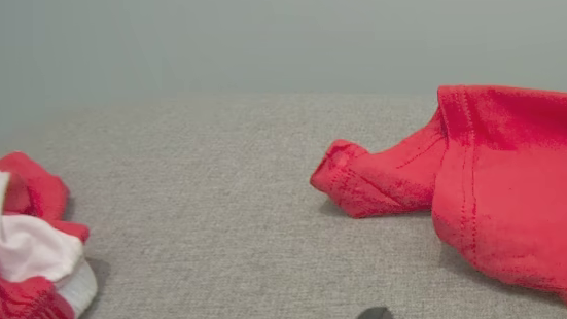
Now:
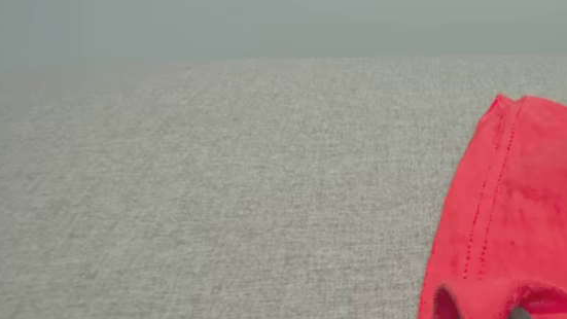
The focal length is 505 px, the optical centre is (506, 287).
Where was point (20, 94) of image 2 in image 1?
[153, 107]
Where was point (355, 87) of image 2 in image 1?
[383, 107]
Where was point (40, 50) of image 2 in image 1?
[131, 92]
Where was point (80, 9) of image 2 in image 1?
[167, 61]
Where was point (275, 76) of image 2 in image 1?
[328, 100]
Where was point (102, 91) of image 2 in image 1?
[210, 106]
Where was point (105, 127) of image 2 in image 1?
[218, 125]
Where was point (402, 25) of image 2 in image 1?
[419, 78]
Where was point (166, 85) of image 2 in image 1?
[254, 104]
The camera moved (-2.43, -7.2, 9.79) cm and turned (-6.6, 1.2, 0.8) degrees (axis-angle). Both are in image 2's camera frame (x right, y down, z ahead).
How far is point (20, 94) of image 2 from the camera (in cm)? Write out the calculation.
In image 1: (153, 107)
Lens distortion: too large to triangulate
Depth ≈ 24.3 cm
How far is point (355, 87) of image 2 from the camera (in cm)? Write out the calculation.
In image 1: (383, 107)
Lens distortion: small
Corrected for the turn = (383, 107) rotated by (6.6, -1.2, -0.8) degrees = (362, 39)
Disparity in y = 39 - 87 = -48 px
Pixels from centre = 39 - 287 = -248 px
Depth = (focal length · move down - pixels from centre · move ahead) / disparity = (505 · (-7.2) - (-248) · 9.79) / (-48) = (-3636 - (-2427.92)) / (-48) = -1208.08 / (-48) = 25.2 cm
